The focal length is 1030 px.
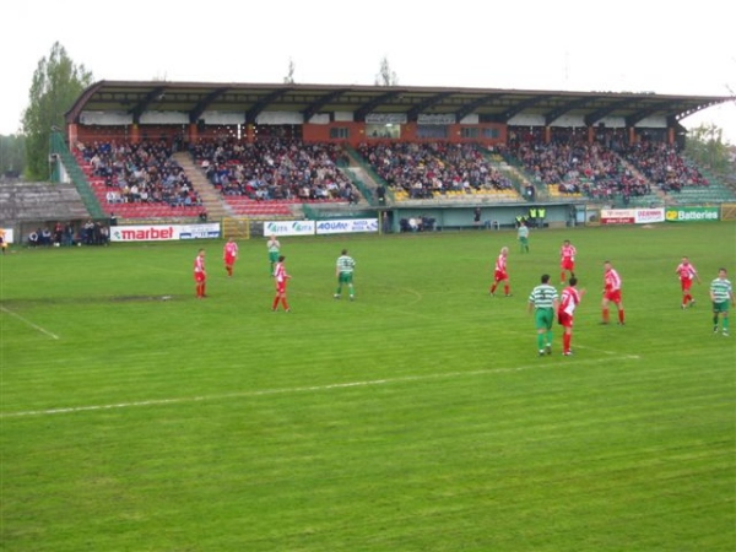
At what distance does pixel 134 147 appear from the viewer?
75.4m

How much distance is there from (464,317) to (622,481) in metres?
16.2

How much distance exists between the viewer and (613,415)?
17.2 meters

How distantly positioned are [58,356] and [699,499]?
51.6 feet

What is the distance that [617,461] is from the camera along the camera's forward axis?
47.3 ft

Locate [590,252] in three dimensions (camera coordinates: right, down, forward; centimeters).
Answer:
(1185, -127, 5472)

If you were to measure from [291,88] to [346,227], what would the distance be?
10831 mm

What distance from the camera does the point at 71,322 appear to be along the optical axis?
96.5ft

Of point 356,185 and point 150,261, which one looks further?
point 356,185

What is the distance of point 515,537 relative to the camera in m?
11.5

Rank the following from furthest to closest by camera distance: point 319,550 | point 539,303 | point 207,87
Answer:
point 207,87 > point 539,303 > point 319,550

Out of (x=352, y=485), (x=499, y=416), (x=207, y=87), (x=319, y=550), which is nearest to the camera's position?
(x=319, y=550)

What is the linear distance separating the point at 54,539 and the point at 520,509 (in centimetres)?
545

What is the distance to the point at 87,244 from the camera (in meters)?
63.7

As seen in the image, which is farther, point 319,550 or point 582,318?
point 582,318

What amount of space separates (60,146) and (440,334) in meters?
55.2

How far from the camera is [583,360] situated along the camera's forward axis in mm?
22594

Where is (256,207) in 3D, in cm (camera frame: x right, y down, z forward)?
(-780, -478, 7219)

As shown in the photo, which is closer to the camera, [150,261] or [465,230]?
[150,261]

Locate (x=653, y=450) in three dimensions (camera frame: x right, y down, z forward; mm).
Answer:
(4155, 2547, 14977)

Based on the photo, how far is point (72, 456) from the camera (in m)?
14.9

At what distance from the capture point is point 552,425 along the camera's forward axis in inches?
654

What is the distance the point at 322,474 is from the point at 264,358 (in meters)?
9.33
